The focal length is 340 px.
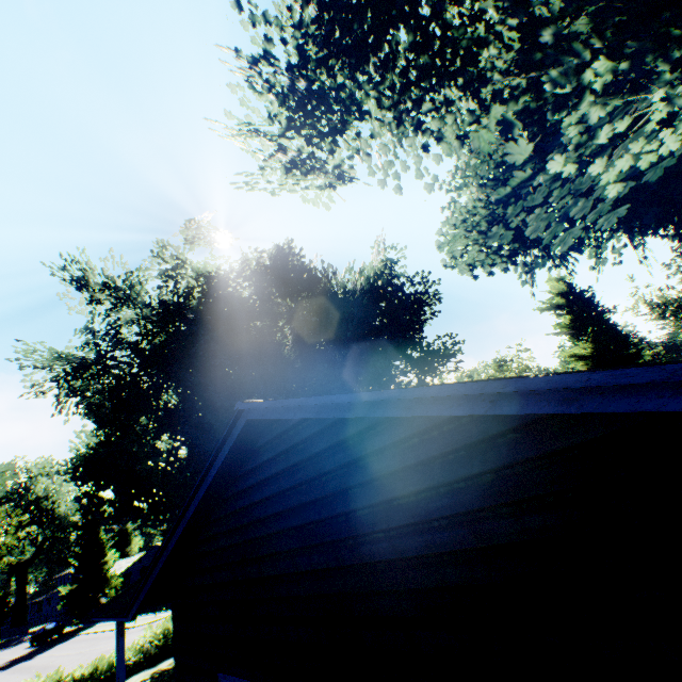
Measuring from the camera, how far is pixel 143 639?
59.6 ft

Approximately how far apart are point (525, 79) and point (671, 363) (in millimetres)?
12478

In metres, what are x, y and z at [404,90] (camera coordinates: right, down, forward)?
(1.65, -6.52, 8.86)

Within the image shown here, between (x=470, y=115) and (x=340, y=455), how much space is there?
8.05 metres

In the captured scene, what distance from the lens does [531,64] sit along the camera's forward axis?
649cm

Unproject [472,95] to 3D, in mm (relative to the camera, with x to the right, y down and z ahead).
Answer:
(2882, -5380, 7469)

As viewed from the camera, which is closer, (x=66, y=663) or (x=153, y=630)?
(x=153, y=630)

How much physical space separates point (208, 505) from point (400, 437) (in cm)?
405

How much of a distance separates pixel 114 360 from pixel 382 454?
64.3ft

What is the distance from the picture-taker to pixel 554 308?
37.4 m

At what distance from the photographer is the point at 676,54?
4609 mm

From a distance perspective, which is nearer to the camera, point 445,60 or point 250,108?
point 445,60

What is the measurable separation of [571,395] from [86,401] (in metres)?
20.3

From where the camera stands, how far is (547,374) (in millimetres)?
1787

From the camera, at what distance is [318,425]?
4.04 metres

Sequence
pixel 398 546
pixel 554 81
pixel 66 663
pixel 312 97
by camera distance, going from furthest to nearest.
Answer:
pixel 66 663
pixel 312 97
pixel 554 81
pixel 398 546

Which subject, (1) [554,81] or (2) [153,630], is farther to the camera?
(2) [153,630]

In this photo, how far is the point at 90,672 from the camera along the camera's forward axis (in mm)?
15883

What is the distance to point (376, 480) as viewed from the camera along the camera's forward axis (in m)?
3.32

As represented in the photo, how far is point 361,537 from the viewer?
3393 mm

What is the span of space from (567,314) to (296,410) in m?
40.6

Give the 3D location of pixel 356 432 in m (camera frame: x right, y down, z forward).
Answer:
(0.16, 0.96, 3.58)

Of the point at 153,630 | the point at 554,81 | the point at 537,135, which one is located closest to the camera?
the point at 554,81
